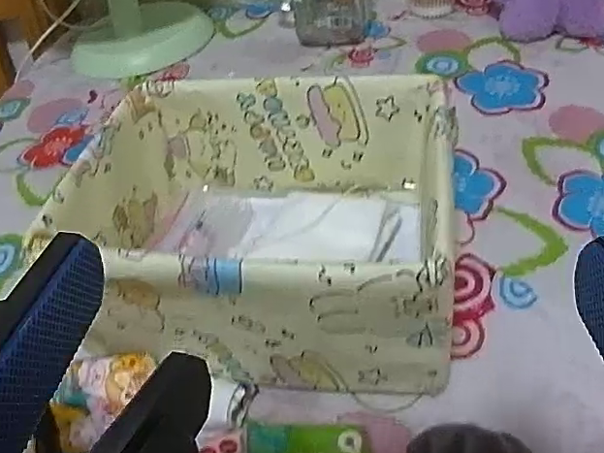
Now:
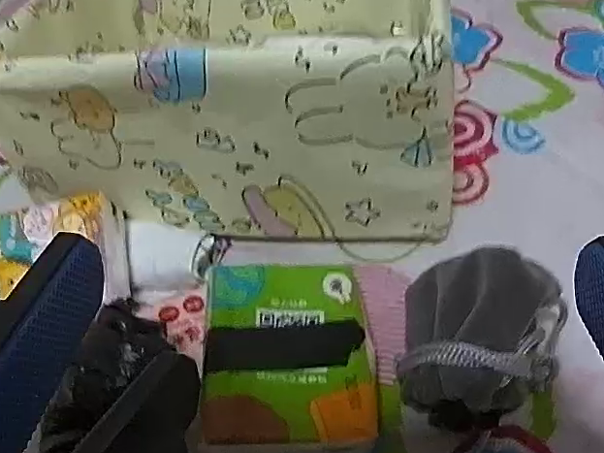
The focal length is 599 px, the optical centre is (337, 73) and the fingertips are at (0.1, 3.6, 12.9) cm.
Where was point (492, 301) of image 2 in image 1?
out of view
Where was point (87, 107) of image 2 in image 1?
[135, 290]
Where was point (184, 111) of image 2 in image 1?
[222, 302]
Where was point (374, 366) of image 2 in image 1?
out of view
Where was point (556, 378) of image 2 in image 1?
out of view
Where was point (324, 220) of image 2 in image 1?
[339, 380]
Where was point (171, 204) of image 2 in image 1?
[207, 360]
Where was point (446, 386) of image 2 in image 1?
out of view
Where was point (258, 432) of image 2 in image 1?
out of view
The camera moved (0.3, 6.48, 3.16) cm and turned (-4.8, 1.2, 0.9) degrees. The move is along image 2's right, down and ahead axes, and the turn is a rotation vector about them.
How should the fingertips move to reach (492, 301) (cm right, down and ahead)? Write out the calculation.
Match in image 1: out of view, so can't triangulate
Estimated depth ≈ 17.1 cm
Right of the camera ≈ 4.8 cm
Down from the camera ≈ 7.0 cm
From the fingertips = (right, down, depth) - fingertips = (4.8, 7.0, 17.1) - (0.1, 3.6, 12.9) = (4.7, 3.4, 4.2) cm
Between the fingers? no
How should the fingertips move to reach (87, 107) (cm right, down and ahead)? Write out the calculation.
Match in image 1: (135, 290)
Lens distortion: too large to triangulate
Estimated depth ≈ 21.8 cm
Right of the camera ≈ -9.7 cm
Down from the camera ≈ 1.3 cm
From the fingertips = (right, down, depth) - fingertips = (-9.7, 1.3, 21.8) - (0.1, 3.6, 12.9) = (-9.8, -2.3, 8.9) cm
Between the fingers? no
